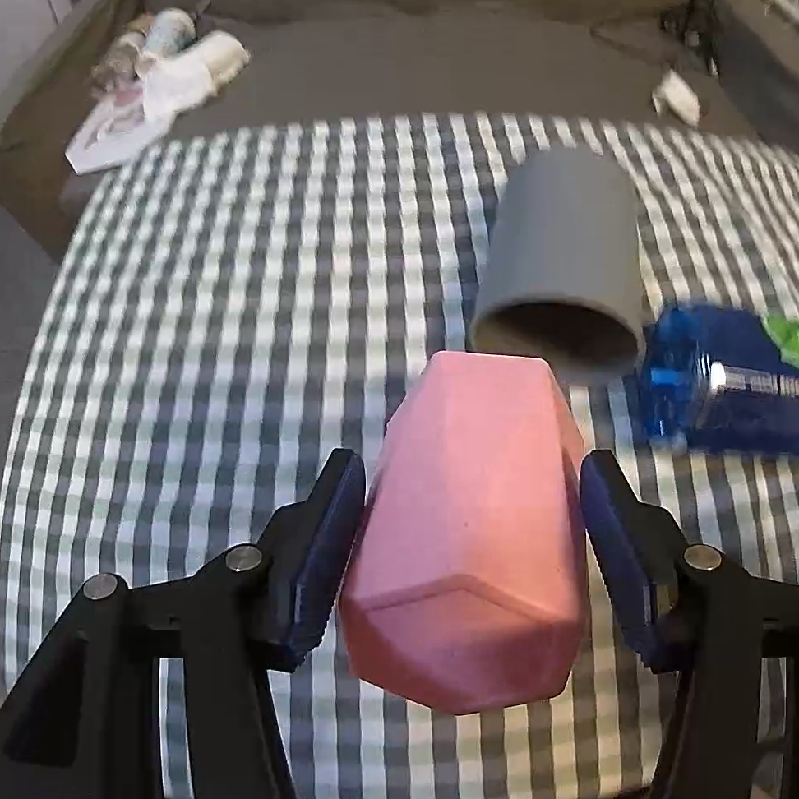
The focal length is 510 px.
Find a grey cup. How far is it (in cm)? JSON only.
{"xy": [560, 294], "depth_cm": 17.9}
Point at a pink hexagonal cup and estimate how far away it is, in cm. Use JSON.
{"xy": [464, 588], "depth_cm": 8.4}
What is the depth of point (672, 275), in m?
0.278
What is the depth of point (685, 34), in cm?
88.3
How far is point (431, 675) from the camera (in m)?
0.084
